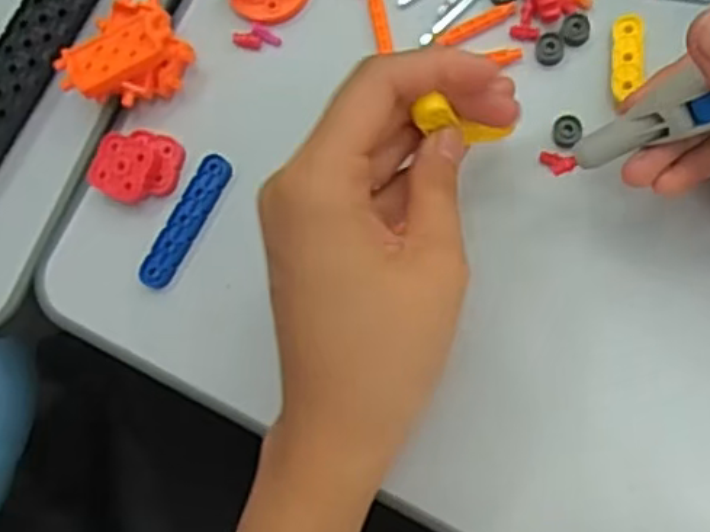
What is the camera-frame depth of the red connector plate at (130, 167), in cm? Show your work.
Opposite edges: (89, 166), (183, 166)
True span parallel to the image plane: about 4.0 cm
Apparent span = 183 - 89 = 94 px
Focal length: about 830 px
Distance from the camera = focal length * true span / apparent span = 830 * 4.0 / 94 = 35.3 cm
